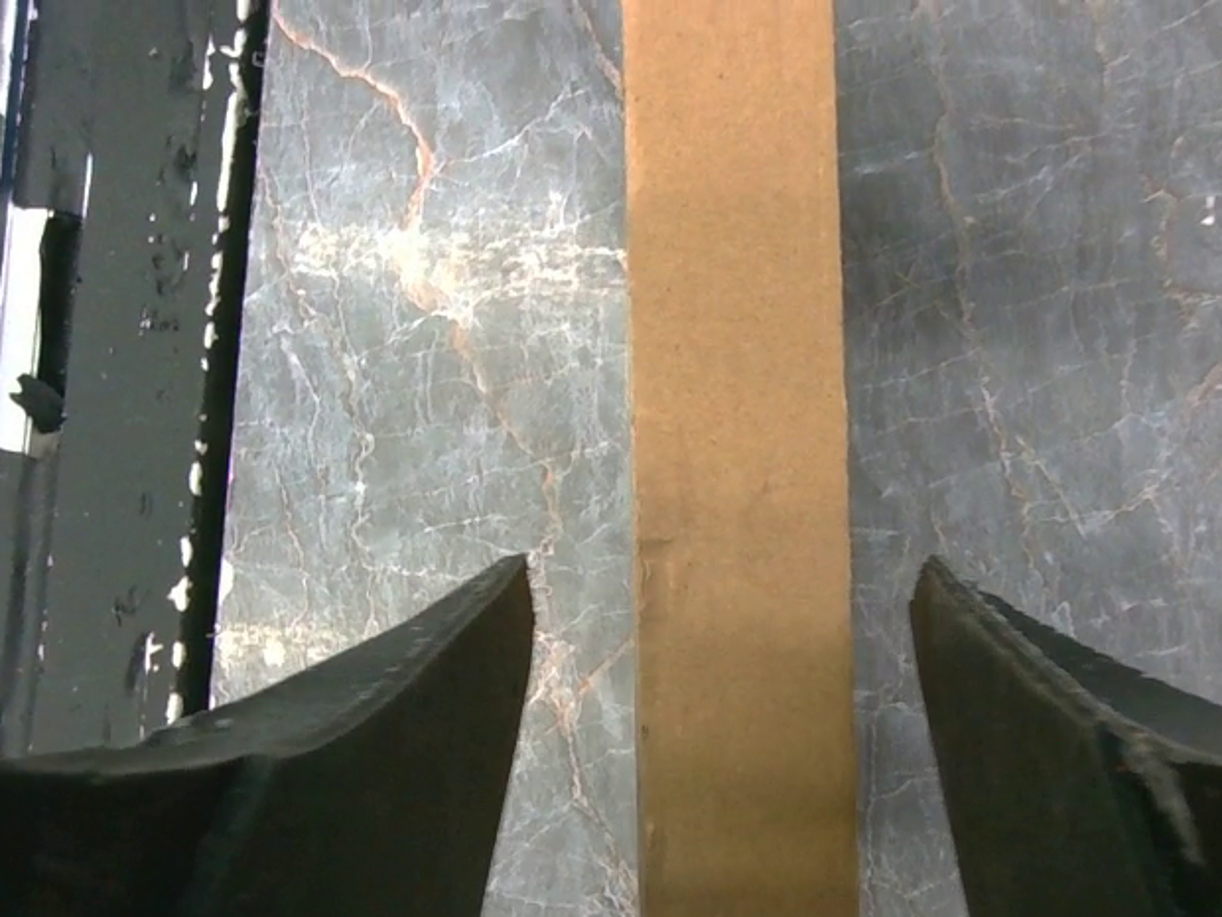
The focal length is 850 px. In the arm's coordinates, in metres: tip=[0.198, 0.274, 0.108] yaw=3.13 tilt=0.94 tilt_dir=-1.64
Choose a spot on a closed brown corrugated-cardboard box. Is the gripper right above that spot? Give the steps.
Closed brown corrugated-cardboard box: pixel (738, 296)
Going straight down, the gripper lands at: (721, 571)
Error right in the image ≈ 0.000 m
Error up in the image ≈ 0.039 m
Image right, in the arm's axes = (cos(yaw), sin(yaw)) = (cos(3.13), sin(3.13)) = (-1.000, 0.012)
Image up, in the arm's axes = (-sin(yaw), cos(yaw)) = (-0.012, -1.000)
Move = error right * image right + error up * image up = 0.000 * (-1.000, 0.012) + 0.039 * (-0.012, -1.000) = (0.000, -0.039) m
Target = tip + move = (0.198, 0.274) + (0.000, -0.039) = (0.198, 0.235) m
Distance to move = sqrt(0.000^2 + (-0.039)^2) = 0.039 m
Lined up (within 0.02 m)? 0.039 >= 0.02, so no
